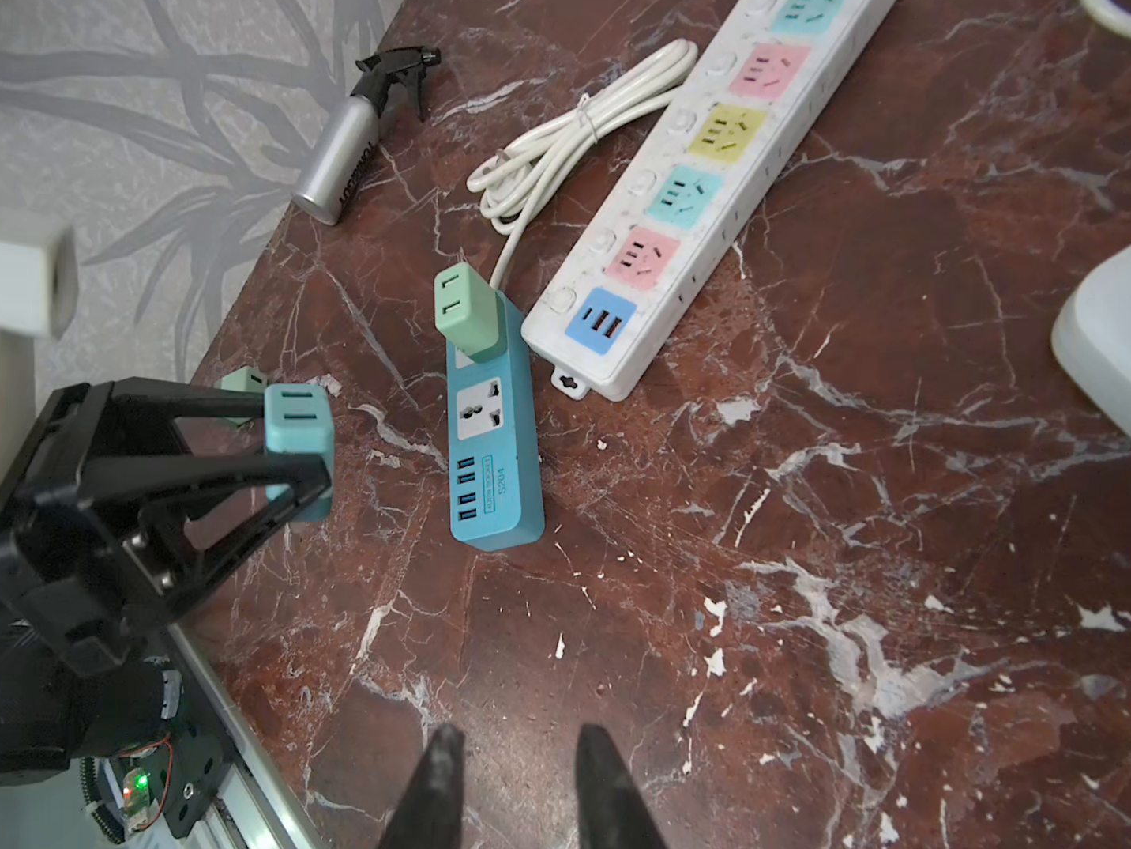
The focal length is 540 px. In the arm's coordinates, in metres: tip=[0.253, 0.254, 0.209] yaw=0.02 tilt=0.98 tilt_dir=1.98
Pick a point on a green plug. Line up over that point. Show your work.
Green plug: at (466, 306)
Spot straight below the gripper: (716, 708)
Offset right in the image ~ -0.095 m
Offset up in the image ~ 0.203 m
Image right, in the arm's axes = (cos(yaw), sin(yaw)) = (cos(0.02), sin(0.02)) = (1.000, 0.020)
Image up, in the arm's axes = (-sin(yaw), cos(yaw)) = (-0.020, 1.000)
Move = offset right * image right + offset up * image up = -0.095 * (1.000, 0.020) + 0.203 * (-0.020, 1.000) = (-0.099, 0.201) m
Target = tip + move = (0.253, 0.254) + (-0.099, 0.201) = (0.154, 0.455) m
Length of the move = sqrt((-0.099)**2 + 0.201**2) = 0.224 m
Already lined up (within 0.02 m)? 0.224 >= 0.02, so no
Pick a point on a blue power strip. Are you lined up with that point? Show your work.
Blue power strip: at (493, 428)
Spot straight below the gripper: (716, 708)
Offset right in the image ~ -0.105 m
Offset up in the image ~ 0.150 m
Image right, in the arm's axes = (cos(yaw), sin(yaw)) = (cos(0.02), sin(0.02)) = (1.000, 0.020)
Image up, in the arm's axes = (-sin(yaw), cos(yaw)) = (-0.020, 1.000)
Move = offset right * image right + offset up * image up = -0.105 * (1.000, 0.020) + 0.150 * (-0.020, 1.000) = (-0.108, 0.148) m
Target = tip + move = (0.253, 0.254) + (-0.108, 0.148) = (0.145, 0.402) m
Length of the move = sqrt((-0.108)**2 + 0.148**2) = 0.183 m
Lined up (within 0.02 m)? 0.183 >= 0.02, so no
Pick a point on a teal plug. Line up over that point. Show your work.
Teal plug: at (298, 414)
Spot straight below the gripper: (716, 708)
Offset right in the image ~ -0.122 m
Offset up in the image ~ 0.109 m
Image right, in the arm's axes = (cos(yaw), sin(yaw)) = (cos(0.02), sin(0.02)) = (1.000, 0.020)
Image up, in the arm's axes = (-sin(yaw), cos(yaw)) = (-0.020, 1.000)
Move = offset right * image right + offset up * image up = -0.122 * (1.000, 0.020) + 0.109 * (-0.020, 1.000) = (-0.124, 0.107) m
Target = tip + move = (0.253, 0.254) + (-0.124, 0.107) = (0.129, 0.361) m
Length of the move = sqrt((-0.124)**2 + 0.107**2) = 0.164 m
Already lined up (within 0.02 m)? 0.164 >= 0.02, so no
